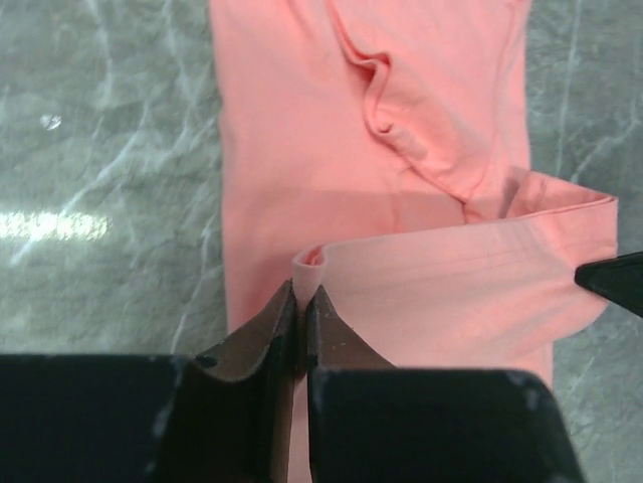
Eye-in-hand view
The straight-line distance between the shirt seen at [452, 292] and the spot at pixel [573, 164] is 0.24 m.
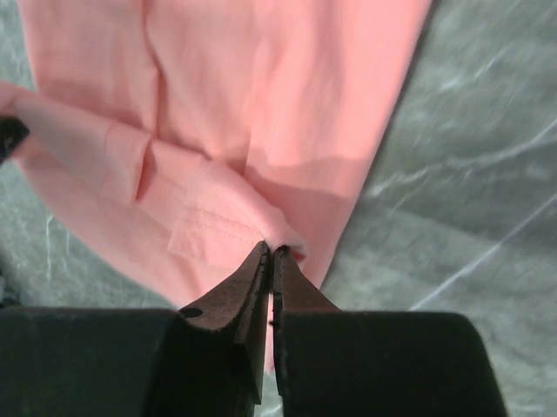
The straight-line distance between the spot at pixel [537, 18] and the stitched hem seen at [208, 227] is 0.17 m.
